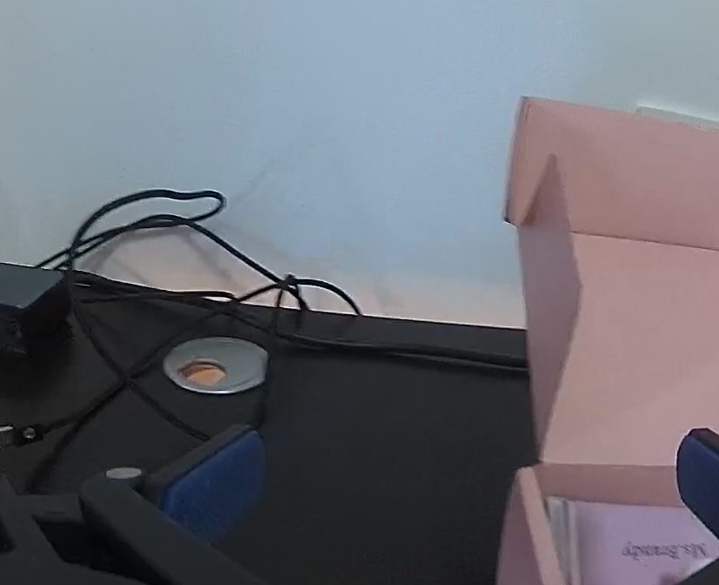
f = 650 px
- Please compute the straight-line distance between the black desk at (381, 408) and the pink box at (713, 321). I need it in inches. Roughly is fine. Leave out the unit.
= 7
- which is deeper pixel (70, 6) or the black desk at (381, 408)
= pixel (70, 6)
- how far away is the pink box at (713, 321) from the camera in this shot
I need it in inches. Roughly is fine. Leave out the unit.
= 9
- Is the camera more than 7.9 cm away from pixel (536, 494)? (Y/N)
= Y
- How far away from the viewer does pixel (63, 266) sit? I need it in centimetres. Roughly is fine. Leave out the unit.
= 42
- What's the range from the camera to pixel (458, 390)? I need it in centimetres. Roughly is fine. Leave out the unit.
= 35
